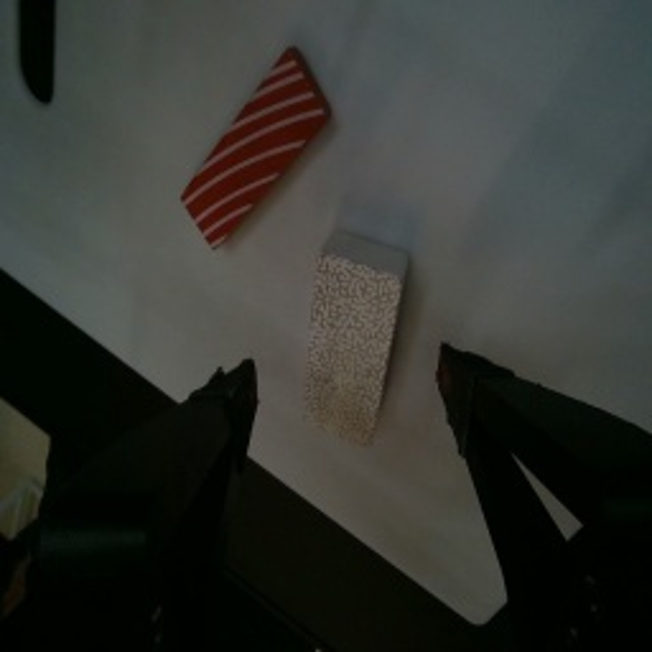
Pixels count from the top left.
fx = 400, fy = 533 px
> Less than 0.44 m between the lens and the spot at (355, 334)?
Yes.
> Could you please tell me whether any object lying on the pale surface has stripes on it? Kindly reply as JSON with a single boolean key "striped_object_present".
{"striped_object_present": true}
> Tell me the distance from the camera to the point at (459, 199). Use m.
Judging by eye, the point at (459, 199) is 0.167 m from the camera.
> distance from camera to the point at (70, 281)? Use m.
From where the picture was taken, the point at (70, 281) is about 0.266 m away.
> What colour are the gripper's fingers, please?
The gripper's fingers are black.
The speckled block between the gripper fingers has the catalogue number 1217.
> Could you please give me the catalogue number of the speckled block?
Catalogue number 1217.
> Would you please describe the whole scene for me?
In a dimly lit view, two block-like objects lie on a pale surface: a red one with light stripes and a whitish one with a fine speckled pattern. Two dark gripper fingers reach in from the lower left and lower right, on either side of the speckled piece. Part of another dark object shows at the top left, and a dark area runs along the lower edge of the surface.
